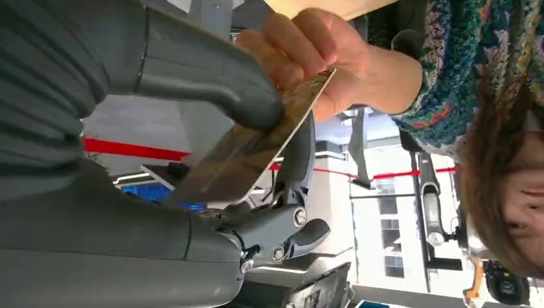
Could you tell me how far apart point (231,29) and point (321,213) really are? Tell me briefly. The distance is about 4.37 m.
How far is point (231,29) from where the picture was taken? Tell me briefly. Point (231,29) sits about 1.77 m away.
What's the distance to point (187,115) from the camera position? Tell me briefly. It's roughly 1.29 m from the lens.
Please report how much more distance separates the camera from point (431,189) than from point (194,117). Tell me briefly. I'd say 0.42 m.
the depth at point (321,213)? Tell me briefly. Depth: 5.48 m.
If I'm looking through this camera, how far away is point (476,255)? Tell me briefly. Maybe 1.45 m.
